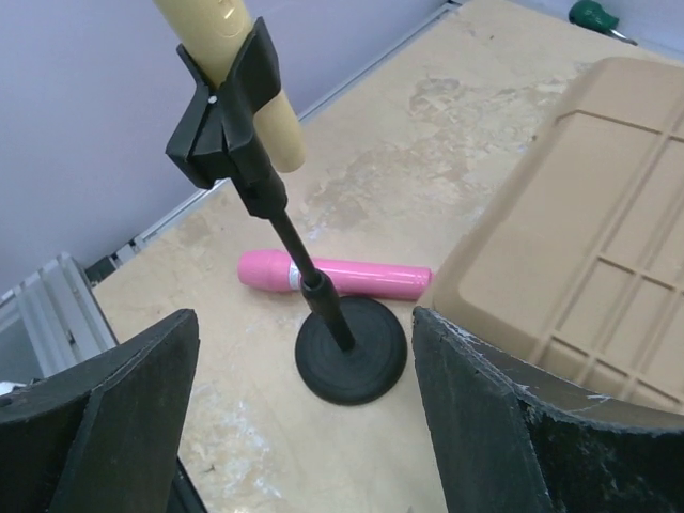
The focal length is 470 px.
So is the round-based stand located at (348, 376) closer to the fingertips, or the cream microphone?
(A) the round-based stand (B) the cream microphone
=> B
